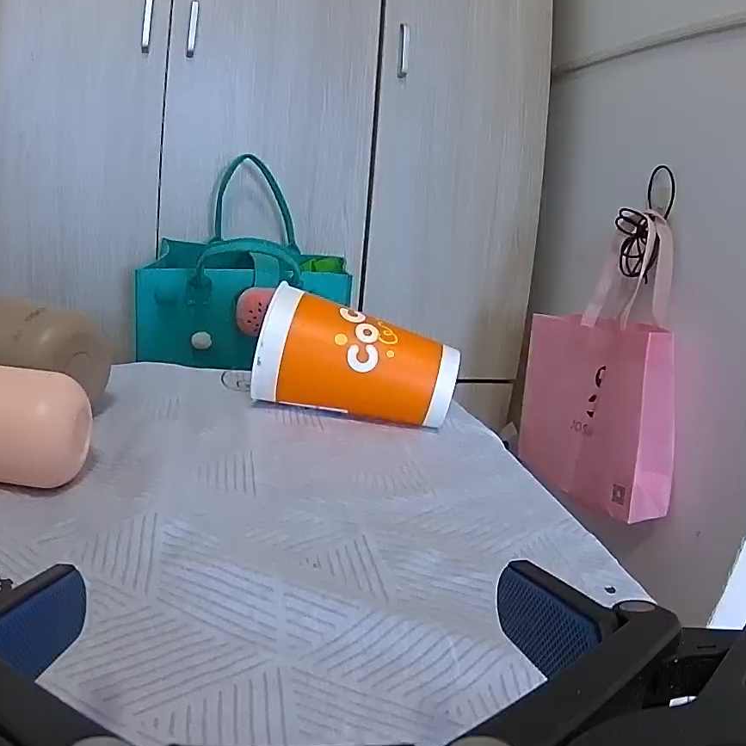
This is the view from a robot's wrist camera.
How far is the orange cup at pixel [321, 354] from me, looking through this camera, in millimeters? 424 mm
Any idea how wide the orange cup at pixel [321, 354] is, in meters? 0.068 m
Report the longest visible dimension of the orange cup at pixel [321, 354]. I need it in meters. 0.134 m
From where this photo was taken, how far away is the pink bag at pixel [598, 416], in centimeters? 83.1 cm
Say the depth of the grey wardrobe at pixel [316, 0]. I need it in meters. 0.885 m
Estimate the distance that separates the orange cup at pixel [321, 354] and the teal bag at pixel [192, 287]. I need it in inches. 17.6 in
